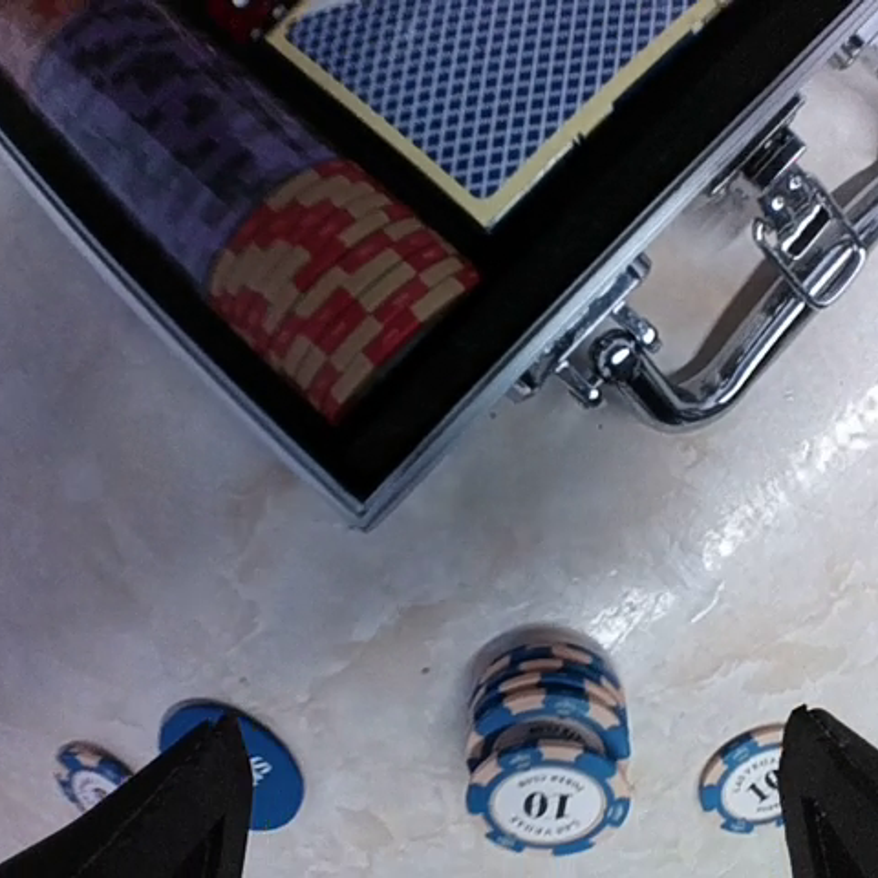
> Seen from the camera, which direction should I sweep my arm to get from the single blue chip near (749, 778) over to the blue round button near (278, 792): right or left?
left
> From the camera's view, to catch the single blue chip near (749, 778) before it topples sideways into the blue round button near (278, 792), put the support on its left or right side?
left
